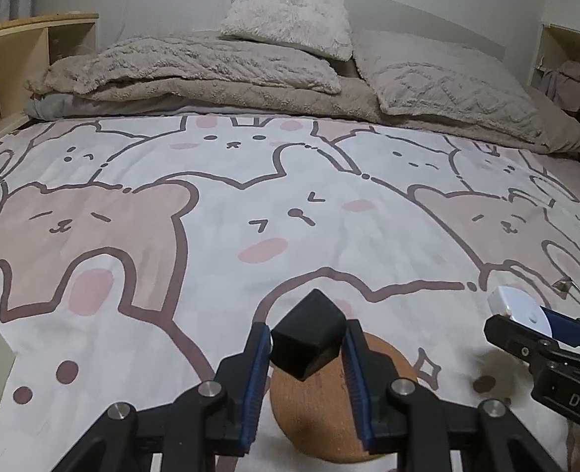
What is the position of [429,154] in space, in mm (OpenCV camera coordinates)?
(280, -169, 559)

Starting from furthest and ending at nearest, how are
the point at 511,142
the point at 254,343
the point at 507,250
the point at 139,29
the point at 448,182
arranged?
the point at 139,29, the point at 511,142, the point at 448,182, the point at 507,250, the point at 254,343

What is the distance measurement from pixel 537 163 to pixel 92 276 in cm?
97.2

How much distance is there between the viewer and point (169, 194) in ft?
1.177

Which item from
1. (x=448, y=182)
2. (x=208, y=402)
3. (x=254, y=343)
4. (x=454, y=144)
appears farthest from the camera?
(x=454, y=144)

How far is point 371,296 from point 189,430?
0.208 meters

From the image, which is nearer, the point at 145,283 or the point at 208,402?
the point at 208,402

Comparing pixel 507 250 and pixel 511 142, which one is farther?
pixel 511 142

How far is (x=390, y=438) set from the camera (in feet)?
0.200

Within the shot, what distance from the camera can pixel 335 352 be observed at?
11.3 cm

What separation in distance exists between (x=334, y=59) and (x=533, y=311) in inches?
33.17

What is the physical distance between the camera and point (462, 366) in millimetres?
189

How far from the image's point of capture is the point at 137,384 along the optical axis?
0.164m

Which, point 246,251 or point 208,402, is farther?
point 246,251

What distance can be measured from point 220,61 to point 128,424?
0.747 meters

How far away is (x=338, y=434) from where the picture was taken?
0.143m

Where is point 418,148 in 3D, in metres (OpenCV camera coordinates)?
(0.266, -0.185, 0.579)

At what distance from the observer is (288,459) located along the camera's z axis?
0.447 feet

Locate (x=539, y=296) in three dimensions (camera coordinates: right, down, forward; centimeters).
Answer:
(28.4, 6.4, 25.7)

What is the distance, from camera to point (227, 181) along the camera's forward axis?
39.1 centimetres

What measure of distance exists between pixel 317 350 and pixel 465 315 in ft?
0.646

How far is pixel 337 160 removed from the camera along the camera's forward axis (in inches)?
18.20

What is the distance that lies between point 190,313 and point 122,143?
0.397m
